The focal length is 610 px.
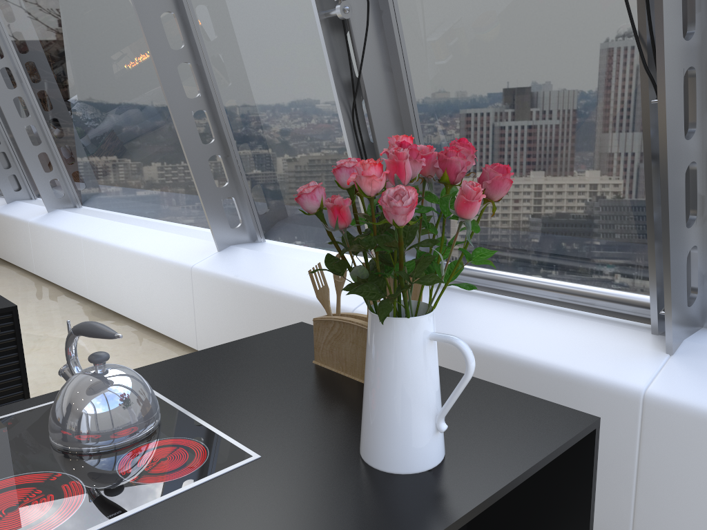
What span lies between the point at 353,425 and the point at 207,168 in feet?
9.89

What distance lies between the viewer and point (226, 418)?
133 cm

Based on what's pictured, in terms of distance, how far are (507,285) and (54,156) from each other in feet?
18.5

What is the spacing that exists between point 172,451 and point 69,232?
5.05 m

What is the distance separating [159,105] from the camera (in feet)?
14.7

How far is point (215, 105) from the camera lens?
3.90 meters

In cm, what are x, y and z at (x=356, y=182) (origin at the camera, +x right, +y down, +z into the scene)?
(0, -13, 96)

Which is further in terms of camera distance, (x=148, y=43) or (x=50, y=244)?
(x=50, y=244)

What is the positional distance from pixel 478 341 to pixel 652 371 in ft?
2.08

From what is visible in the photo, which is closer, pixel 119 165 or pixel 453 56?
pixel 453 56

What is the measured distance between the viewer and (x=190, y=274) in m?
4.03

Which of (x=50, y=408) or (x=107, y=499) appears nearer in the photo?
(x=107, y=499)

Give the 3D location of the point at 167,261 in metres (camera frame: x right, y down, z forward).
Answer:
(-1.29, -0.03, 4.26)

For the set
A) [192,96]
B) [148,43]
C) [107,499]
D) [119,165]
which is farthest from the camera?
[119,165]

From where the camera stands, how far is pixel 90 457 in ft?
3.85

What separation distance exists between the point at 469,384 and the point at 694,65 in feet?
3.99

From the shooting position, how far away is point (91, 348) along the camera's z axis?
437 centimetres

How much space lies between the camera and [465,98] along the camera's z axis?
8.44 feet

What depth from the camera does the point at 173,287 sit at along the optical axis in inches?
167

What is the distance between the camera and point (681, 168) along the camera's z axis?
6.18ft

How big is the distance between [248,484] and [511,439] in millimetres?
516

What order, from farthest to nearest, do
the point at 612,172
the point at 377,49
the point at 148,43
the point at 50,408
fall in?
the point at 148,43 > the point at 377,49 > the point at 612,172 > the point at 50,408

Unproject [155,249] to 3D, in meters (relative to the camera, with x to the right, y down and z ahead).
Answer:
(-1.46, -0.11, 4.52)
